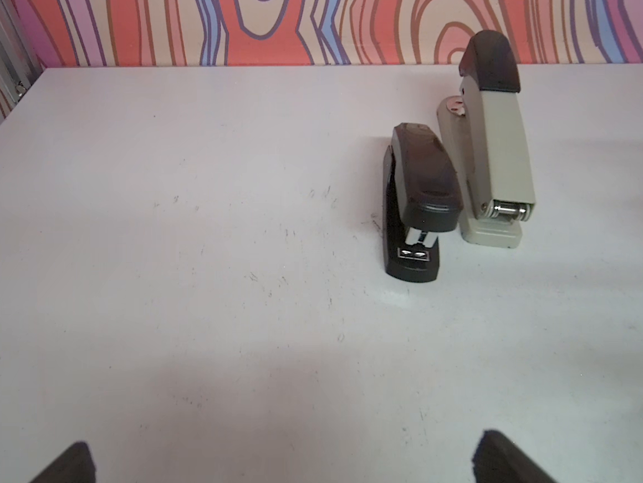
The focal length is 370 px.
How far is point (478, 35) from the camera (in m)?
0.265
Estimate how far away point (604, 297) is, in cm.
20.3
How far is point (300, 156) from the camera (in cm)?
28.5
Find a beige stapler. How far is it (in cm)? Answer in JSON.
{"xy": [480, 120], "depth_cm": 23.9}
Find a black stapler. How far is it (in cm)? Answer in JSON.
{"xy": [420, 186], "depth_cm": 19.1}
